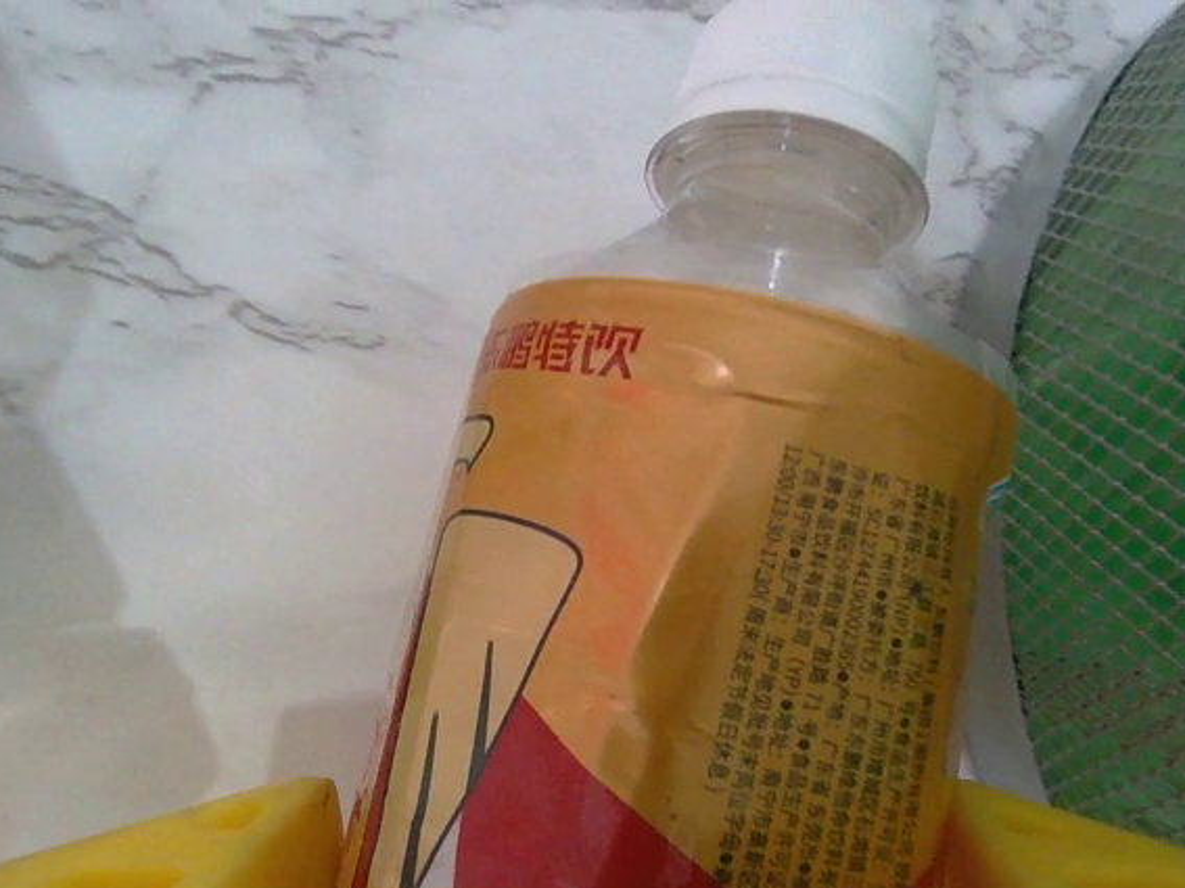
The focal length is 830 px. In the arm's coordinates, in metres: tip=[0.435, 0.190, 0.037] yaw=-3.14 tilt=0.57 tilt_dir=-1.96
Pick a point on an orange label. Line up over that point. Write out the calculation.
Orange label: pixel (671, 721)
Spot straight below the gripper: (623, 825)
Offset right in the image: about -0.004 m
Offset up in the image: about 0.017 m
Image right, in the arm's axes = (cos(yaw), sin(yaw)) = (cos(-3.14), sin(-3.14)) = (-1.000, -0.002)
Image up, in the arm's axes = (-sin(yaw), cos(yaw)) = (0.002, -1.000)
Move = offset right * image right + offset up * image up = -0.004 * (-1.000, -0.002) + 0.017 * (0.002, -1.000) = (0.004, -0.017) m
Target = tip + move = (0.435, 0.190) + (0.004, -0.017) = (0.439, 0.173) m
Distance to move = sqrt(0.004^2 + (-0.017)^2) = 0.017 m
Lined up before moving (within 0.02 m)? 0.017 < 0.02, so yes
